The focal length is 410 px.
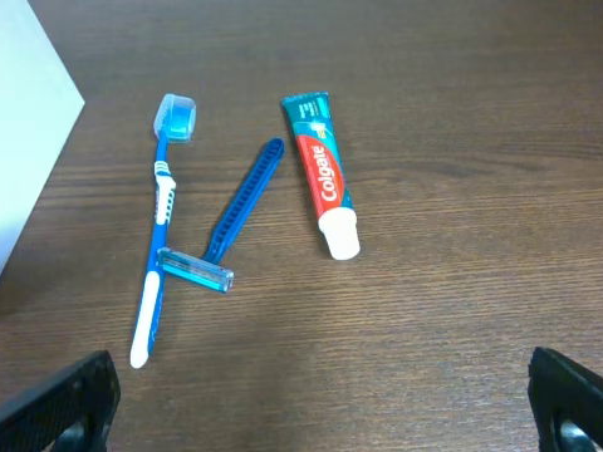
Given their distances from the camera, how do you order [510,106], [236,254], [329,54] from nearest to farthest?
[236,254] → [510,106] → [329,54]

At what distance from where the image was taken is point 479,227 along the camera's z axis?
24.4 centimetres

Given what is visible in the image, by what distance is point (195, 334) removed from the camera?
21.2 centimetres

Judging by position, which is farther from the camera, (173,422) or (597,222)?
(597,222)

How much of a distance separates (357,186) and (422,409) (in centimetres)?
13.7

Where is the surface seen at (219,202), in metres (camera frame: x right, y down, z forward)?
(-0.052, -0.015, 0.260)

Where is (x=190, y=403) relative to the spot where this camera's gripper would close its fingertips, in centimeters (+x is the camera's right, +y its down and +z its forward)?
(-5.5, 4.9, 9.8)

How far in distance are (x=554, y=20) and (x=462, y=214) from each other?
26.2 cm

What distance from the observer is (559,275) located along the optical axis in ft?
0.734

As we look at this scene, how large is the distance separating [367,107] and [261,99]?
82mm

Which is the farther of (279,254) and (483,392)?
(279,254)

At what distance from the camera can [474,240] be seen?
23.9cm

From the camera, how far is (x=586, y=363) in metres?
0.196

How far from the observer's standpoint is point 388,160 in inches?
10.93

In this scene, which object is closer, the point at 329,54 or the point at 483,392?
the point at 483,392

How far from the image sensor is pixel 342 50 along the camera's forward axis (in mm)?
352

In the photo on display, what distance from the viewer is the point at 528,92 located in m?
0.314

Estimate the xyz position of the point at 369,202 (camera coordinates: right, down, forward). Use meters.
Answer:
(0.043, -0.015, 0.257)

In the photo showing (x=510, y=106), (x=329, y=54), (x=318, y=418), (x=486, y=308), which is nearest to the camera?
(x=318, y=418)

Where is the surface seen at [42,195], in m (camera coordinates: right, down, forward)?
(-0.169, -0.020, 0.268)

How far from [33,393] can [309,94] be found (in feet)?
0.873

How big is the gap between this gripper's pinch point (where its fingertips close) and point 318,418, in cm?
10.8

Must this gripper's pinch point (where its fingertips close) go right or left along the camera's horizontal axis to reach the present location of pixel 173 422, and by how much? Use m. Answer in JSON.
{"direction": "left", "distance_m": 0.061}

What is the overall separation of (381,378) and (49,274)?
0.630 feet

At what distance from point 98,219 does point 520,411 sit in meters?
0.255

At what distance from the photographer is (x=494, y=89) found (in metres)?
0.316

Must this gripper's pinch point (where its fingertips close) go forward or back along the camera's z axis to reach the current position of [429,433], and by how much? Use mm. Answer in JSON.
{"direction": "forward", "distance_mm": 87}
